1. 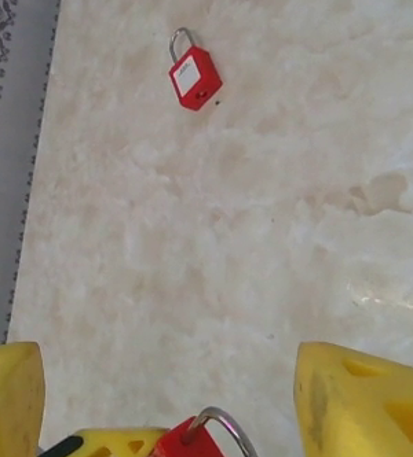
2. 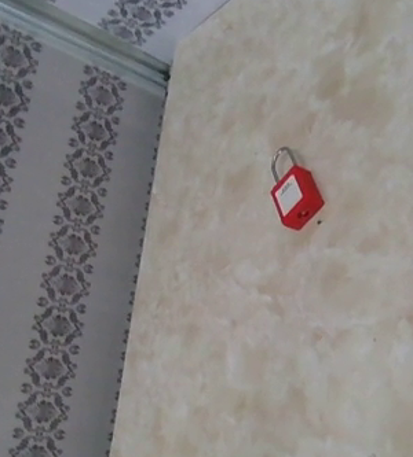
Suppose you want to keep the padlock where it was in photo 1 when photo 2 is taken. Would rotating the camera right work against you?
No
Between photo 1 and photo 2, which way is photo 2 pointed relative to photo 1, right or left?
Left
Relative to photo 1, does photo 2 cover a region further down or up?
Up
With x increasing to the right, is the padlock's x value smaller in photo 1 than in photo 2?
Yes
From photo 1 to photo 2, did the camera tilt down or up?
Up
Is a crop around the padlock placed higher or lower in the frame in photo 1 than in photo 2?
Higher
